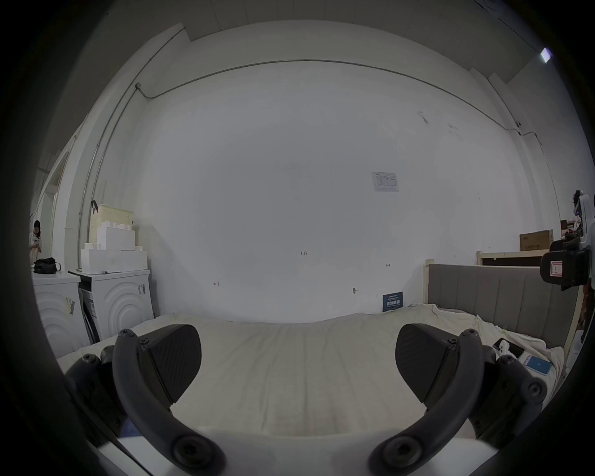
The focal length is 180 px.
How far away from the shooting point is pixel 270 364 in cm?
58.1

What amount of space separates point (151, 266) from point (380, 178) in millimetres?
2042

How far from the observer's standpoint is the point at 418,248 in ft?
3.797

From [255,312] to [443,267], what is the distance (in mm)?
1315

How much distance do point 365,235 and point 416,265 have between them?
498mm

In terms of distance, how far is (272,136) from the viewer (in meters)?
1.250

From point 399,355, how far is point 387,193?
4.424 feet

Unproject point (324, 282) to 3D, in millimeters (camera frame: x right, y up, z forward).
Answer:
(182, -294, 1150)

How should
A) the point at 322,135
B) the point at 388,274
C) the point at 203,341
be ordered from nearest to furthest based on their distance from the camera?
1. the point at 203,341
2. the point at 388,274
3. the point at 322,135

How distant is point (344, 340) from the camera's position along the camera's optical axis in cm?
75.8

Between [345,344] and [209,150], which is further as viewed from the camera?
[209,150]

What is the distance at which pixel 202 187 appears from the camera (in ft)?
4.007

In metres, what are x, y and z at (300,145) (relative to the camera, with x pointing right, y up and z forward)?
(0.019, 0.718, 1.240)

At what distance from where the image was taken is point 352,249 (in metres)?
1.169

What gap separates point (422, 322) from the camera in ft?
2.457

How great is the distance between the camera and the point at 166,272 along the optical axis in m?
1.167

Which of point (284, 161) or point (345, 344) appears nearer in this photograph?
point (345, 344)

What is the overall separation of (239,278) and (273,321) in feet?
1.263

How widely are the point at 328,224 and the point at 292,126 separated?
87.2 cm

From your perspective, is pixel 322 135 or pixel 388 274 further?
pixel 322 135

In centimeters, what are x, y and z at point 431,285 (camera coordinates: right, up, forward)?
(95.5, -33.6, 98.9)

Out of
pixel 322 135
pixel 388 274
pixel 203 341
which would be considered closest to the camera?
pixel 203 341

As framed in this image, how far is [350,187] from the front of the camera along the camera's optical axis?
47.52 inches
